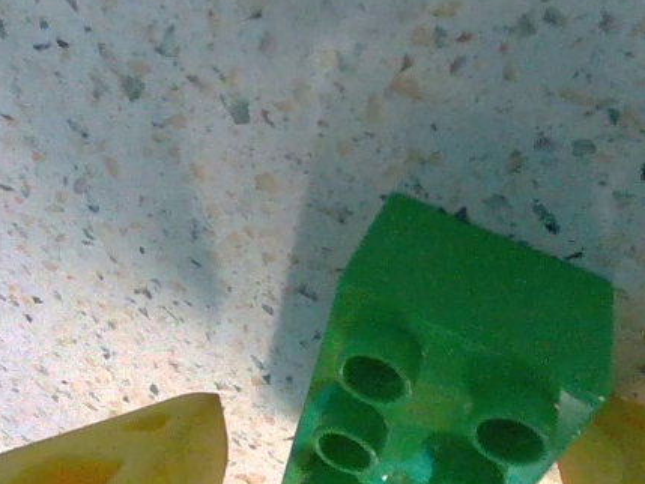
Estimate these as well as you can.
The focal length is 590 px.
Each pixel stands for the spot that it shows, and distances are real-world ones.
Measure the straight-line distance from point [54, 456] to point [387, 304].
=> 4.5 centimetres
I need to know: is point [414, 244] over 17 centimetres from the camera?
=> no
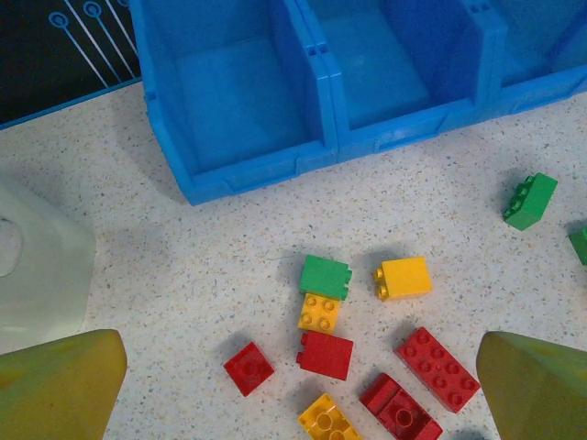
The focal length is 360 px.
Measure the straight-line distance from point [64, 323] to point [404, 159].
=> 37.2 centimetres
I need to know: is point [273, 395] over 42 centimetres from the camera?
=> no
